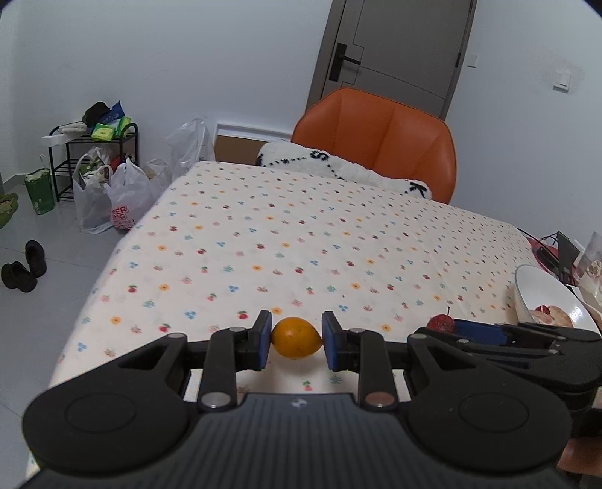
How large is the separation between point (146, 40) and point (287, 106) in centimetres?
97.4

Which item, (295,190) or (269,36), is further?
(269,36)

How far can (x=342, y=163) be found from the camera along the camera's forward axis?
2.326 feet

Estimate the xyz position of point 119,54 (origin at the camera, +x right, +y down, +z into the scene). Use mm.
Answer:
(-1072, -1177, 1090)

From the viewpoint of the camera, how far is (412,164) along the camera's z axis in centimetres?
72.3

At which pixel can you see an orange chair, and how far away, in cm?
(380, 135), 75.3 cm

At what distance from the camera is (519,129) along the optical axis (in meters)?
0.914

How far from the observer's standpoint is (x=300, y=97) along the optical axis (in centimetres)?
142.4

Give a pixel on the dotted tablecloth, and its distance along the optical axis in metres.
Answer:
(301, 233), 0.301 metres

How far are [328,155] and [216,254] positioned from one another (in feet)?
1.819

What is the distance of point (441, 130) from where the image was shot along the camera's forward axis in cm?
67.3

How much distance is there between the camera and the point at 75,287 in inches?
39.04

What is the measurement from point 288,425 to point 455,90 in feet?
6.457

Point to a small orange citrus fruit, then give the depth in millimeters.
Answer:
(296, 338), 138 millimeters

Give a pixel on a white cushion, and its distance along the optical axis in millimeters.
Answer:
(339, 169), 698 millimeters

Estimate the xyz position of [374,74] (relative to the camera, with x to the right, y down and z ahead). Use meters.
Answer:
(0.438, -1.025, 1.342)

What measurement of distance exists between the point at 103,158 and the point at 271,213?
1.497 metres

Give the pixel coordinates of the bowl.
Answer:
[542, 293]

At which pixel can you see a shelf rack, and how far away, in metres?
(94, 141), 1.196 metres

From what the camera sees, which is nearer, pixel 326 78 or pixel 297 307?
pixel 297 307

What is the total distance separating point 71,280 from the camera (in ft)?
3.316

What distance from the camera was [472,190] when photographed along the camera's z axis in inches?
49.80

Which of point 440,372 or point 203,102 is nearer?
point 440,372
